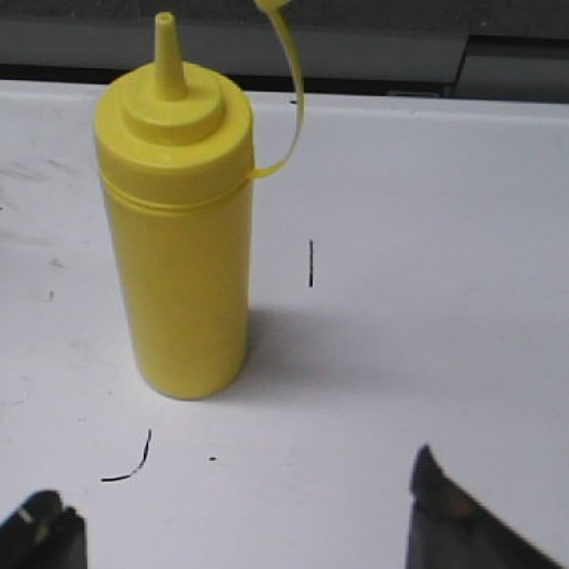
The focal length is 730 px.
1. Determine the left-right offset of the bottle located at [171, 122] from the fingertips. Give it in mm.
Left 24 millimeters.
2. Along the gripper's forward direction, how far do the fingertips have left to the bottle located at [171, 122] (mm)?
170 millimeters.
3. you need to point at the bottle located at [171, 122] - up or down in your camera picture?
Up.
